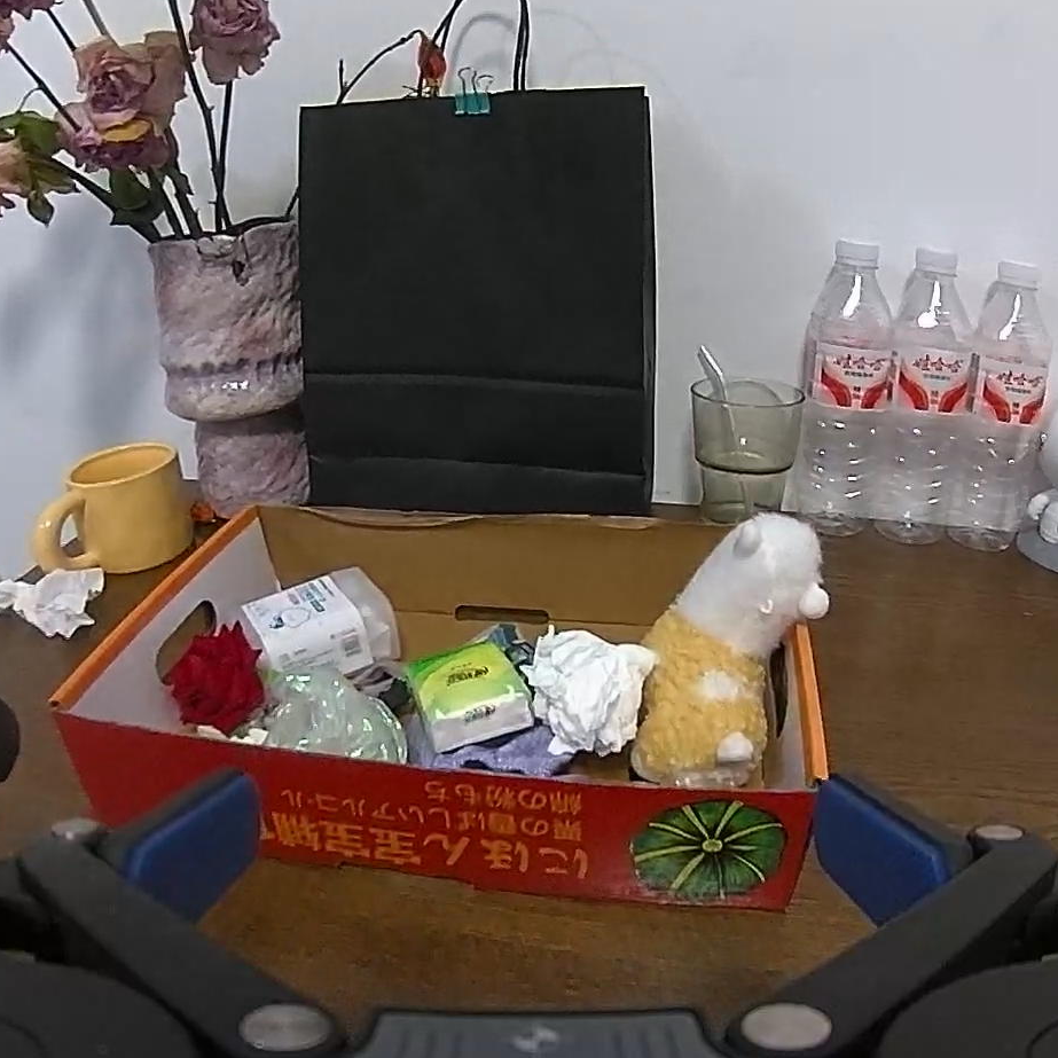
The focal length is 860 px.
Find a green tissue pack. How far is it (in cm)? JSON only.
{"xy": [469, 694], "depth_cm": 39.5}
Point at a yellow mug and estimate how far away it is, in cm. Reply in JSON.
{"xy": [115, 508], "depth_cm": 59.2}
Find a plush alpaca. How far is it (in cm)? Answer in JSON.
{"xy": [720, 666], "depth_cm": 38.3}
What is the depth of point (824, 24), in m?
0.52
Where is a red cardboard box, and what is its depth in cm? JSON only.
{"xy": [354, 815], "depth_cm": 33.2}
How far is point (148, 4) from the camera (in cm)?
60.2
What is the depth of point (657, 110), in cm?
58.0
